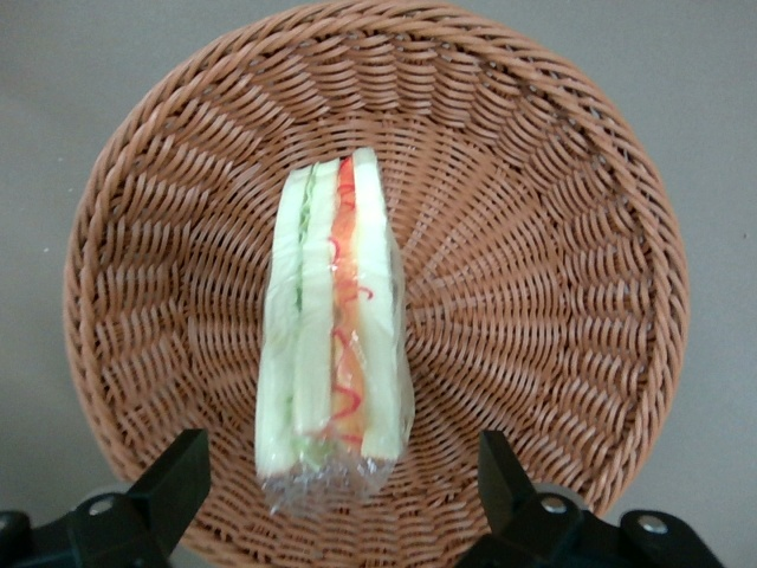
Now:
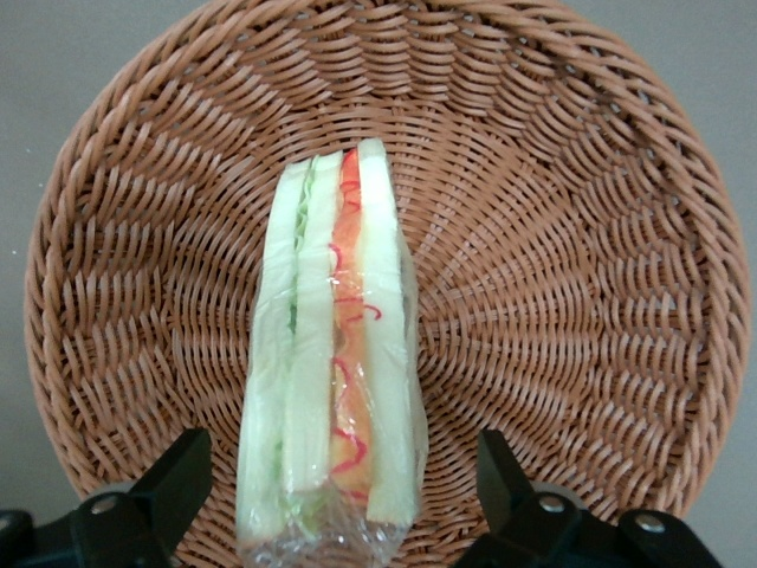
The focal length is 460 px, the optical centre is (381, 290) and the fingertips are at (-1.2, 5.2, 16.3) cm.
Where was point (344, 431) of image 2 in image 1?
[342, 386]
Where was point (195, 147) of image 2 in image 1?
[211, 155]
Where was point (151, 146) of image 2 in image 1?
[174, 155]
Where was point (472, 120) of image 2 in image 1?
[452, 131]
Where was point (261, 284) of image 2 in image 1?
[272, 271]
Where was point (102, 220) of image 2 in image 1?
[130, 220]
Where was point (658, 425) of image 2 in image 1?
[616, 396]
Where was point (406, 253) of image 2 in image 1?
[394, 247]
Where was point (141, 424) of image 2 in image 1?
[162, 401]
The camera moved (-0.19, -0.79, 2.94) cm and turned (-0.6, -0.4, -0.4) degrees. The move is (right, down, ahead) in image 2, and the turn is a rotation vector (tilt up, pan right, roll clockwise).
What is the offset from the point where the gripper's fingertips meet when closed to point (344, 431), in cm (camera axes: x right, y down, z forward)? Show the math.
In image 1: (342, 386)
Lens distortion: small
Without the rotation = (342, 386) rotated by (0.6, 0.4, 0.4) degrees = (345, 381)
Shift in y = 381 - 431 = -50 px
Pixels from centre = 381 - 290 = 91 px
Depth = (focal length * move down - pixels from centre * move ahead) / shift = (460 * (-0.79) - 91 * 2.94) / (-50) = (-363.4 - 267.54) / (-50) = -630.94 / (-50) = 12.6 cm
Right of the camera = (x - centre x) * depth / focal length = (344 - 381) * 12.6 / 460 = -1.0 cm
Down from the camera = (y - centre y) * depth / focal length = (431 - 290) * 12.6 / 460 = 3.9 cm
From the fingertips = (right, down, depth) - fingertips = (-1.0, 3.9, 12.6) - (-1.2, 5.2, 16.3) = (0.2, -1.3, -3.7) cm
Between the fingers? no
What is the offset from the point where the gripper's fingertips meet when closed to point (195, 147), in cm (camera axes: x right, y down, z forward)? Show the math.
In image 1: (211, 155)
Lens distortion: small
Without the rotation = (211, 155) rotated by (0.6, 0.4, 0.4) degrees = (215, 149)
Shift in x = 215 - 195 = 20 px
Pixels from centre = 215 - 381 = -166 px
Depth = (focal length * move right - pixels from centre * move ahead) / shift = (460 * (-0.19) - (-166) * 2.94) / 20 = (-87.4 - (-488.04)) / 20 = 400.64 / 20 = 20.0 cm
Right of the camera = (x - centre x) * depth / focal length = (195 - 381) * 20.0 / 460 = -8.1 cm
Down from the camera = (y - centre y) * depth / focal length = (147 - 290) * 20.0 / 460 = -6.2 cm
From the fingertips = (right, down, depth) - fingertips = (-8.1, -6.2, 20.0) - (-1.2, 5.2, 16.3) = (-6.9, -11.4, 3.7) cm
Between the fingers? no
